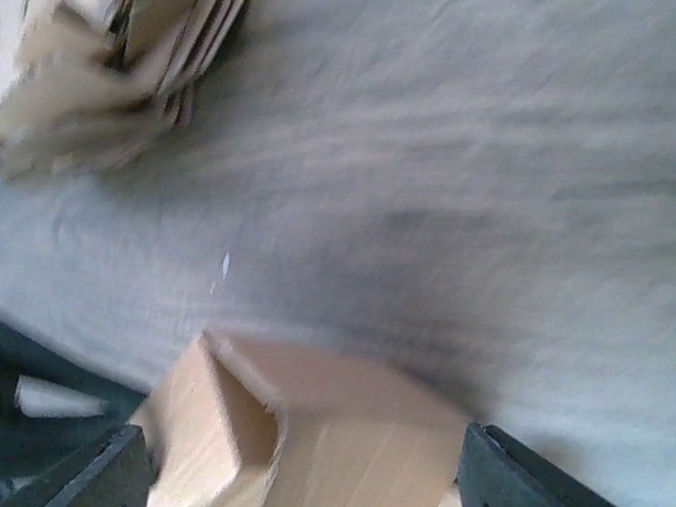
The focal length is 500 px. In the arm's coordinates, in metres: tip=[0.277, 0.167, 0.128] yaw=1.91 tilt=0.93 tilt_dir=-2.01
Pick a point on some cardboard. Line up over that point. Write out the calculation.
Cardboard: pixel (296, 452)
Spot straight below the gripper: (526, 409)
Gap right in the picture ~ -0.030 m
Gap up in the picture ~ -0.007 m
Picture right, in the arm's axes = (cos(yaw), sin(yaw)) = (cos(1.91), sin(1.91)) = (-0.333, 0.943)
Picture up, in the arm's axes = (-sin(yaw), cos(yaw)) = (-0.943, -0.333)
Move = gap right * picture right + gap up * picture up = -0.030 * (-0.333, 0.943) + (-0.007) * (-0.943, -0.333) = (0.017, -0.026) m
Target = tip + move = (0.277, 0.167) + (0.017, -0.026) = (0.294, 0.141) m
Length of the move = sqrt(0.017**2 + (-0.026)**2) = 0.031 m
Lined up before the move (within 0.02 m)? 0.031 >= 0.02, so no
